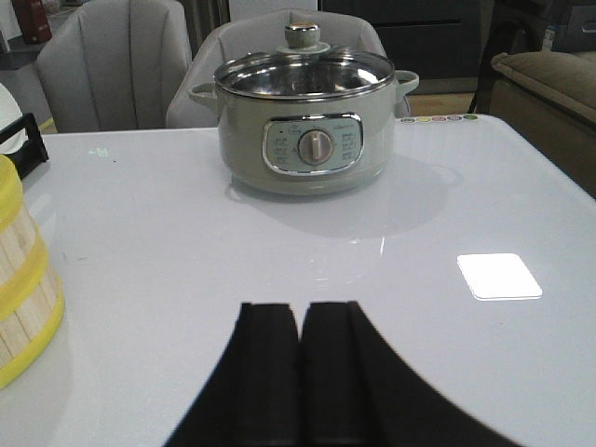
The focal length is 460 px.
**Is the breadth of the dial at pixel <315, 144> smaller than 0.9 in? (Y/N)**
N

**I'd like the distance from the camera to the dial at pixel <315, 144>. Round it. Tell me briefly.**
The camera sees the dial at pixel <315, 144> at a depth of 53 cm.

